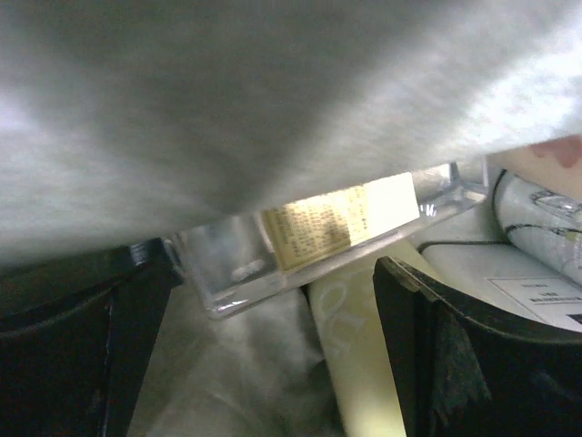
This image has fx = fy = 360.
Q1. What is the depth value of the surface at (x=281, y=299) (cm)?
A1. It's about 22.5 cm away.

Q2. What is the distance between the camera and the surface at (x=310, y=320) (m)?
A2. Its depth is about 0.234 m.

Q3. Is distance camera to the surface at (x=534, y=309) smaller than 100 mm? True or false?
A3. false

